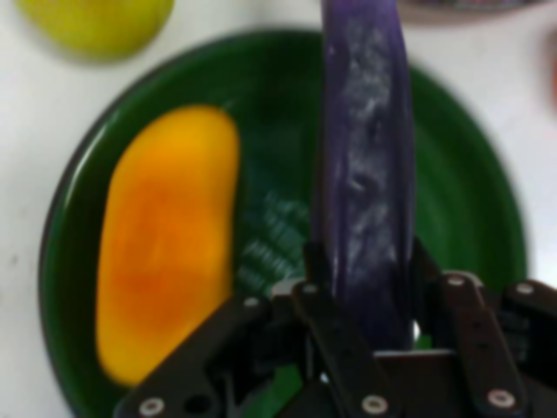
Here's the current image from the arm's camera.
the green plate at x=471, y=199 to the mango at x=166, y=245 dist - 145 millimeters
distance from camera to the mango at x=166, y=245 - 220 millimeters
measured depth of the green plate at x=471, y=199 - 255 millimeters
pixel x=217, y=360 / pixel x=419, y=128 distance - 178 millimeters
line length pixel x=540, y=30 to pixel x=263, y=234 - 184 millimeters
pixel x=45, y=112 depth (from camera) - 279 millimeters
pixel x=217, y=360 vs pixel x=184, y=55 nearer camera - pixel x=217, y=360
